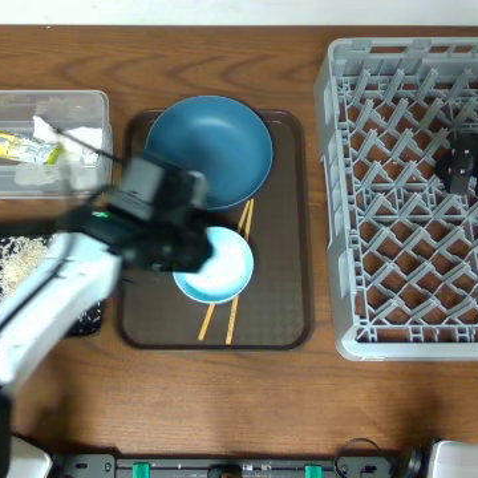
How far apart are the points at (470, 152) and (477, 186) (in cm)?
3.8
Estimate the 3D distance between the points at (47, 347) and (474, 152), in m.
0.48
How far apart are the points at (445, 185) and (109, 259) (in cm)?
37.9
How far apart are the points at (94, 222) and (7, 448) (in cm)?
22.3
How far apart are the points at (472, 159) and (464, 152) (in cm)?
1.3
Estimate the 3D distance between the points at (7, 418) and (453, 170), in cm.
50.7
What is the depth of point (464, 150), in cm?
63.9
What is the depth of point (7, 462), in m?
0.47
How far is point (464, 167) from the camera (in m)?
0.64
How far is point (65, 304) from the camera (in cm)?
51.2
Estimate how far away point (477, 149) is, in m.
0.64
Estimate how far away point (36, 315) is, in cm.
48.9
